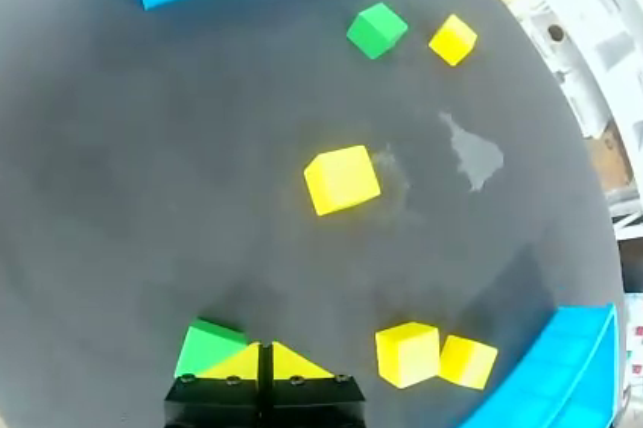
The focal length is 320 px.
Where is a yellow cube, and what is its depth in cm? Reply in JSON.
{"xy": [342, 178], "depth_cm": 16.6}
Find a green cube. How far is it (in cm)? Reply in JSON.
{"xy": [209, 346], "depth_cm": 14.7}
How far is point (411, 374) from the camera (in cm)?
16.0
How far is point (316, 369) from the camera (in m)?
0.093
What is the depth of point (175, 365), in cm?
17.1
